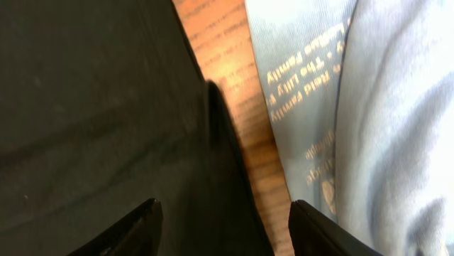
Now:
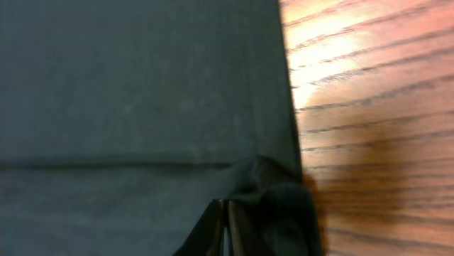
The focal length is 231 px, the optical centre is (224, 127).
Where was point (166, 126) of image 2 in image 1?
[30, 157]
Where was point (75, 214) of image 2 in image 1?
out of view
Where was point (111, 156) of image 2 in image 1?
out of view
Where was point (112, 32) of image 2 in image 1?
out of view
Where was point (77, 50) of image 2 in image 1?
out of view
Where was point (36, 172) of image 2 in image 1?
out of view
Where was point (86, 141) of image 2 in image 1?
out of view
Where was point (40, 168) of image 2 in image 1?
out of view
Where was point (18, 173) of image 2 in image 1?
out of view
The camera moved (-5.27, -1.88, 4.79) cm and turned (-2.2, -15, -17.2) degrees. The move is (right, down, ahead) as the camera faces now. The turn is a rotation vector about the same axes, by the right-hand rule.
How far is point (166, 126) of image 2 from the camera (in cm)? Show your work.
Same point in image 1: (30, 157)
Lens distortion: small
Corrected for the turn = (30, 157) rotated by (2.2, 15, 17.2) degrees = (117, 103)
Parallax in x = 117 − 166 = -49 px
Pixels from centre = 117 − 224 = -107 px
Depth = (focal length × move right − pixels from centre × move ahead) / parallax = (231 × (-5.27) − (-107) × 4.79) / (-49) = (-1217.37 − (-512.53)) / (-49) = -704.84 / (-49) = 14.4 cm
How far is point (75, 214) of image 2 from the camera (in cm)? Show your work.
Same point in image 1: out of view, so can't triangulate
Estimated depth ≈ 17.3 cm
